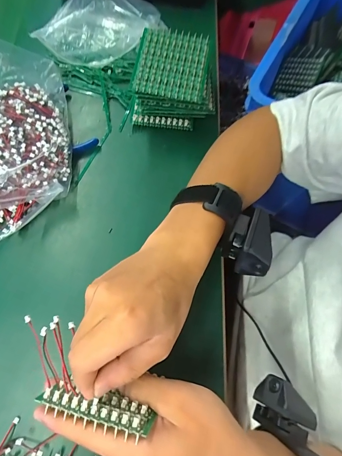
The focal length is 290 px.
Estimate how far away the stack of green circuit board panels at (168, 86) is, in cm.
35.7
